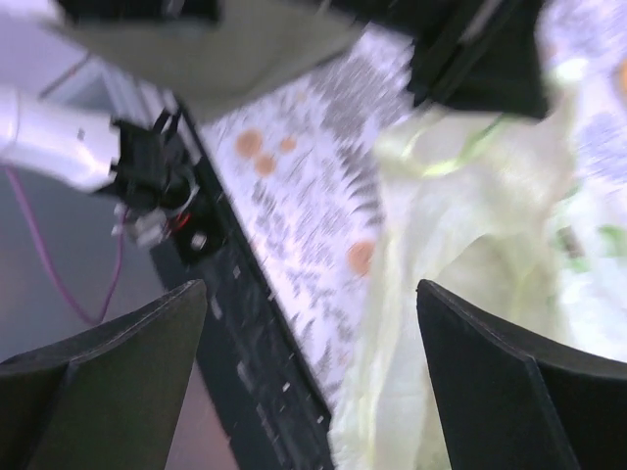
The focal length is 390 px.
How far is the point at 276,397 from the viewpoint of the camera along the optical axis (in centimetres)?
44.3

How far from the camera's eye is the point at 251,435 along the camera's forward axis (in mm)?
444

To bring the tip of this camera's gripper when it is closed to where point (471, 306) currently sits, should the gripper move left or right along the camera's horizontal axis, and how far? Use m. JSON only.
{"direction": "right", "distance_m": 0.048}

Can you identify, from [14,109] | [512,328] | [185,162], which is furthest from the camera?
[185,162]

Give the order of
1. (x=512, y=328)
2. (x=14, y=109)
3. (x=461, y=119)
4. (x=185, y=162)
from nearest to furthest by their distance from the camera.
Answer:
(x=512, y=328), (x=461, y=119), (x=14, y=109), (x=185, y=162)

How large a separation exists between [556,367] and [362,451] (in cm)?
39.3

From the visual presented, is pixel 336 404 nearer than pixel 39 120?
No

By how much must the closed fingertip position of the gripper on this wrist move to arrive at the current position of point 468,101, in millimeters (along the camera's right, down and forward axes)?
(96, -103, 84)

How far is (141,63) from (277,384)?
1.271 feet

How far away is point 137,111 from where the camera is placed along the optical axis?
573mm

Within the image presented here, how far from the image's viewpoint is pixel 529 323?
374 millimetres

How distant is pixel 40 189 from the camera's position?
60.3cm

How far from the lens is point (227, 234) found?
0.495m

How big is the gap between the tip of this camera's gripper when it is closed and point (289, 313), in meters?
0.312

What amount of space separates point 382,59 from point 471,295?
29.8 centimetres

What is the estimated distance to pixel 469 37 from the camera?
0.184 m

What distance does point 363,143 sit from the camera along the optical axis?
459 millimetres

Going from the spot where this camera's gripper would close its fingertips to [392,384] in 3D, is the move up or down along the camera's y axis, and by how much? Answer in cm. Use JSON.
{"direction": "down", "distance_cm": 13.5}

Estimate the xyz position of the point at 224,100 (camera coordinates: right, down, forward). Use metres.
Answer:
(-0.118, -0.184, 0.509)

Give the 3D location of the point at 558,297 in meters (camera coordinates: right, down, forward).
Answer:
(0.241, 0.057, 0.375)

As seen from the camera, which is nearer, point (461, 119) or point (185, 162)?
point (461, 119)

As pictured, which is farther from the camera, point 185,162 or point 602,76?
point 185,162

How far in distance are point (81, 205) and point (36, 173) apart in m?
0.117

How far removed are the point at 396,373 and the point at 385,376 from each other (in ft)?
0.040

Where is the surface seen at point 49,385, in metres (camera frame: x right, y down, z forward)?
(-0.043, 0.024, 0.062)

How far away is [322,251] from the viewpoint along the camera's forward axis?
454mm

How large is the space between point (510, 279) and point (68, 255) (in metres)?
0.588
